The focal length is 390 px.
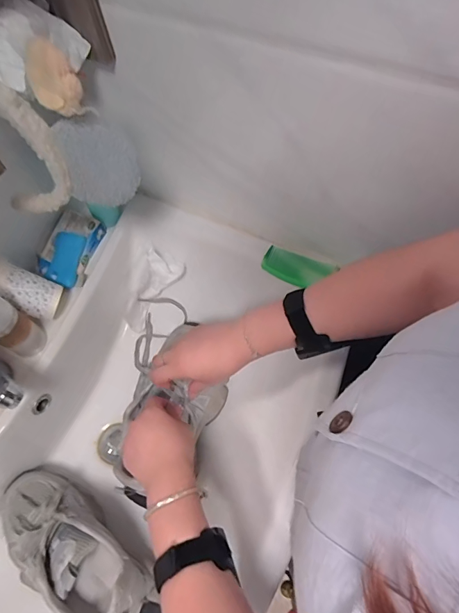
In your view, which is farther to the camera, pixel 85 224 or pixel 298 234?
pixel 85 224

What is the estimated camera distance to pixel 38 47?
0.29 metres

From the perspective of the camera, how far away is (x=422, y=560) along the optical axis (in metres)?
0.16

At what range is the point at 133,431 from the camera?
0.45 m

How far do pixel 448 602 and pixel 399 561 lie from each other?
2.1cm

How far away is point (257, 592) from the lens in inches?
15.63

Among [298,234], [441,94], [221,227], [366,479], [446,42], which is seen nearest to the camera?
[366,479]

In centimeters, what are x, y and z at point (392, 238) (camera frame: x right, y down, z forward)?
(18.9, -7.8, 45.0)

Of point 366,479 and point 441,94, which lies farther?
point 441,94

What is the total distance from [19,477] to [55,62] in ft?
1.69

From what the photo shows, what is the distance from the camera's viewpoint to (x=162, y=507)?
357mm

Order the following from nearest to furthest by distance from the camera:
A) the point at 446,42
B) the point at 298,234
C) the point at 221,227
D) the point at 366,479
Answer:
the point at 366,479 < the point at 446,42 < the point at 298,234 < the point at 221,227

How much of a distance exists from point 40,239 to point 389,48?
53.2 cm

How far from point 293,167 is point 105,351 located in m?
0.40

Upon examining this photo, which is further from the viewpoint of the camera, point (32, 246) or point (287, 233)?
point (32, 246)

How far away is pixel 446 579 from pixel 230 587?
21.7cm

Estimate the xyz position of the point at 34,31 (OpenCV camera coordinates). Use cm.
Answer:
(-18.4, -25.9, 37.2)

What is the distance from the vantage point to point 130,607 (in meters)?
0.41

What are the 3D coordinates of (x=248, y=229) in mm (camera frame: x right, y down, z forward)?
(29, -117, 588)

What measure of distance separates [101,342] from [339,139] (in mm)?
446

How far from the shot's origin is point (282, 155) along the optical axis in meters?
0.44

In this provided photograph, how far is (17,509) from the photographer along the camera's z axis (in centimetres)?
50.5

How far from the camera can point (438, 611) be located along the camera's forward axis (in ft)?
0.47
